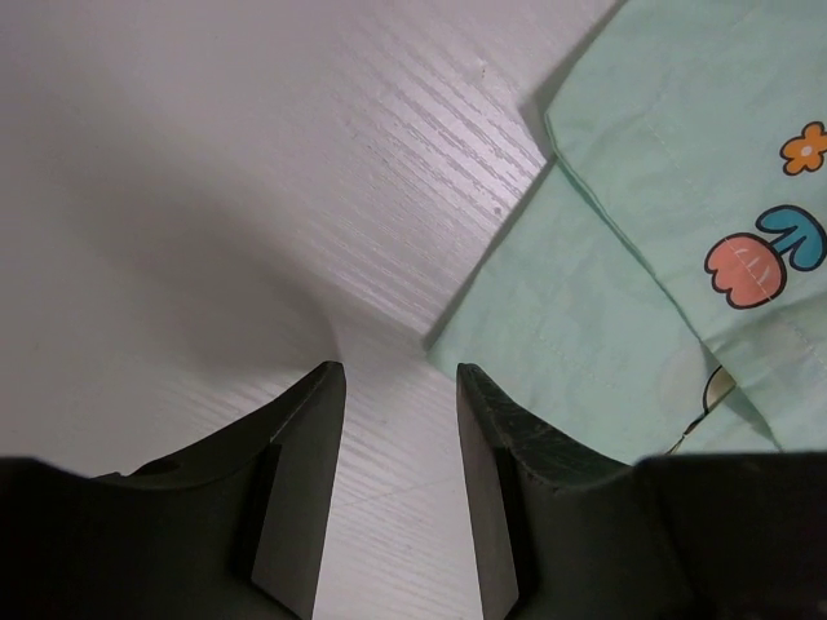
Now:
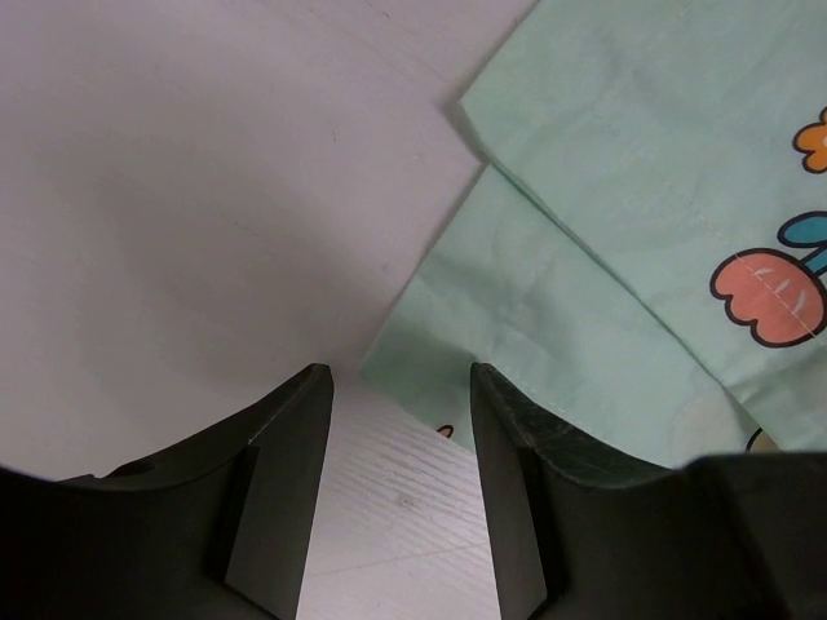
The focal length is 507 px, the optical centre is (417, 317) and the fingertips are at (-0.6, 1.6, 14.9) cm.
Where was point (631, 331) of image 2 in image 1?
[644, 303]
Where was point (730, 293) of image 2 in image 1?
[717, 268]
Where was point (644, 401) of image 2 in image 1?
[646, 353]
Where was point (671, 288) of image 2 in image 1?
[677, 267]
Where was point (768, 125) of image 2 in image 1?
[766, 136]
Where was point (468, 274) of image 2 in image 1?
[526, 264]
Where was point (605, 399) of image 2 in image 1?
[616, 359]
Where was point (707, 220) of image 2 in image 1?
[711, 211]
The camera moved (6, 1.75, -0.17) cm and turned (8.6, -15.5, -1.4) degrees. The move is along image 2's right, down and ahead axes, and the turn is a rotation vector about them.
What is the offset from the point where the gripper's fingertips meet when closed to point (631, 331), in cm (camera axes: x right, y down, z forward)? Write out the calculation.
Match in image 1: (644, 303)
Lens distortion: small
Corrected for the turn = (644, 303) rotated by (-8.6, 15.5, 1.4) degrees = (839, 393)
Shift in x = 839 - 631 = 208 px
Pixels from centre = 839 - 417 = 422 px
Depth = (focal length · move right - pixels from centre · move ahead) / shift = (507 · 6 - 422 · (-0.17)) / 208 = (3042 - (-71.74)) / 208 = 3113.74 / 208 = 15.0 cm
Right of the camera = (x - centre x) · depth / focal length = (631 - 417) · 15.0 / 507 = 6.3 cm
Down from the camera = (y - centre y) · depth / focal length = (331 - 317) · 15.0 / 507 = 0.4 cm
From the fingertips = (right, down, depth) - fingertips = (6.3, 0.4, 15.0) - (-0.6, 1.6, 14.9) = (6.9, -1.2, 0.1) cm
Would closing now pinch that exact spot? no
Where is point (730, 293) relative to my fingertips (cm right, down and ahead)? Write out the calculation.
Match in image 1: (717, 268)
Lens distortion: small
Corrected for the turn = (717, 268) rotated by (-8.6, 15.5, 1.4) degrees = (943, 353)
Shift in x = 943 - 730 = 213 px
Pixels from centre = 943 - 417 = 526 px
Depth = (focal length · move right - pixels from centre · move ahead) / shift = (507 · 6 - 526 · (-0.17)) / 213 = (3042 - (-89.42)) / 213 = 3131.42 / 213 = 14.7 cm
Right of the camera = (x - centre x) · depth / focal length = (730 - 417) · 14.7 / 507 = 9.1 cm
Down from the camera = (y - centre y) · depth / focal length = (293 - 317) · 14.7 / 507 = -0.7 cm
From the fingertips = (right, down, depth) - fingertips = (9.1, -0.7, 14.7) - (-0.6, 1.6, 14.9) = (9.7, -2.3, -0.2) cm
Would closing now pinch that exact spot? no
